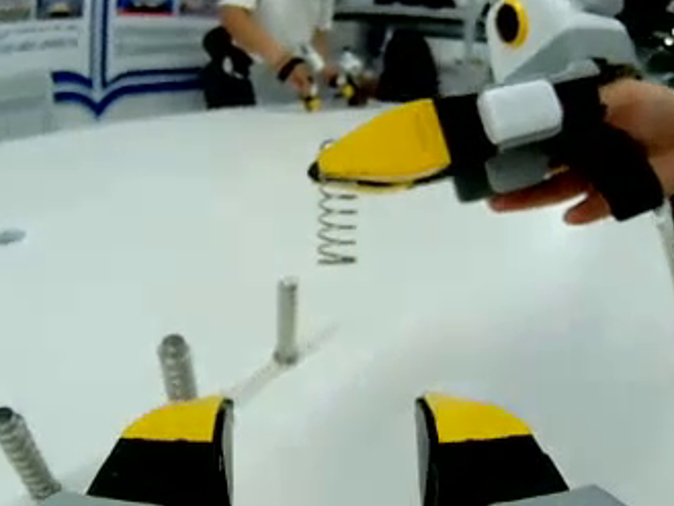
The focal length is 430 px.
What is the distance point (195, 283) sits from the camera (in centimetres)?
35.1

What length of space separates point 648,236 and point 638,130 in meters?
0.472

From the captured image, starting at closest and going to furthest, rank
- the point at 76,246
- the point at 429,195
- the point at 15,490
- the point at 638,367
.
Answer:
the point at 15,490, the point at 638,367, the point at 76,246, the point at 429,195

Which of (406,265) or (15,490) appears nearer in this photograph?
(15,490)

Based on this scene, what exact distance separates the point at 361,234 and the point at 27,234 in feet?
1.215

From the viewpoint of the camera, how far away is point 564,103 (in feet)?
0.517

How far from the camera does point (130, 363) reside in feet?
0.823

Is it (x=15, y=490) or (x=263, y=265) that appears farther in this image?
(x=263, y=265)

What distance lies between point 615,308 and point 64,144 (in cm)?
96.8

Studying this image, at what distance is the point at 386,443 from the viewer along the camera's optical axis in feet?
0.719

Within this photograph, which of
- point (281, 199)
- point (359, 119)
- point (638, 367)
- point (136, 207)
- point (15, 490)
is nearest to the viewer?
point (15, 490)

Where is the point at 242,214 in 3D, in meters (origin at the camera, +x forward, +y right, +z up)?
(0.498, -0.110, 0.044)

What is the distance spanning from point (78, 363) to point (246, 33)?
1262 millimetres

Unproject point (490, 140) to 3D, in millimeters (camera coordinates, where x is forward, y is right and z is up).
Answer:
(155, 59, 42)

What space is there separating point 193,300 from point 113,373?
3.94 inches

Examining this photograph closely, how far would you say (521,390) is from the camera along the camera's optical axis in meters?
0.258

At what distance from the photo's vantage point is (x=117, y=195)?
51.5 centimetres

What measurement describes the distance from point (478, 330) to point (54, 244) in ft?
1.315

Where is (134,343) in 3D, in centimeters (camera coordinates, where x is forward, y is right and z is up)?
(26.9, -13.6, -6.5)

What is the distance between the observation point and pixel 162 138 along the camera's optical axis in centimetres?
85.1

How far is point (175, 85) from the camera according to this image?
7.561 ft

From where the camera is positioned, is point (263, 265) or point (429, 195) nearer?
point (263, 265)

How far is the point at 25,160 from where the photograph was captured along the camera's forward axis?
637 mm
